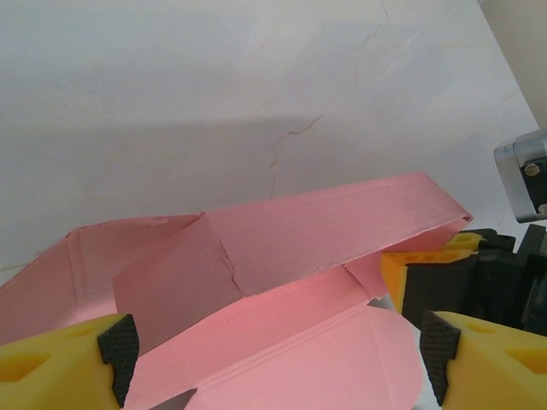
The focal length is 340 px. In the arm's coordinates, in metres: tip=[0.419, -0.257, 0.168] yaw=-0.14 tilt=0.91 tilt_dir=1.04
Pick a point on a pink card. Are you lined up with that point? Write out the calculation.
Pink card: pixel (231, 326)
Where the gripper would land, going straight down: (182, 332)
Offset right in the image: about 0.033 m
Offset up in the image: about 0.004 m
Image right, in the arm's axes = (cos(yaw), sin(yaw)) = (cos(-0.14), sin(-0.14)) = (0.990, -0.140)
Image up, in the arm's axes = (-sin(yaw), cos(yaw)) = (0.140, 0.990)
Move = offset right * image right + offset up * image up = 0.033 * (0.990, -0.140) + 0.004 * (0.140, 0.990) = (0.033, -0.001) m
Goal = tip + move = (0.419, -0.257) + (0.033, -0.001) = (0.452, -0.258) m
Distance to move = sqrt(0.033^2 + (-0.001)^2) = 0.033 m
Lined up (within 0.02 m)? 0.033 >= 0.02, so no
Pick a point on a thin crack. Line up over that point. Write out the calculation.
Thin crack: pixel (291, 132)
Where the gripper would land, going straight down: (182, 332)
Offset right in the image: about 0.084 m
Offset up in the image: about 0.171 m
Image right, in the arm's axes = (cos(yaw), sin(yaw)) = (cos(-0.14), sin(-0.14)) = (0.990, -0.140)
Image up, in the arm's axes = (-sin(yaw), cos(yaw)) = (0.140, 0.990)
Move = offset right * image right + offset up * image up = 0.084 * (0.990, -0.140) + 0.171 * (0.140, 0.990) = (0.107, 0.158) m
Goal = tip + move = (0.419, -0.257) + (0.107, 0.158) = (0.526, -0.099) m
Distance to move = sqrt(0.107^2 + 0.158^2) = 0.191 m
Already lined up (within 0.02 m)? 0.191 >= 0.02, so no
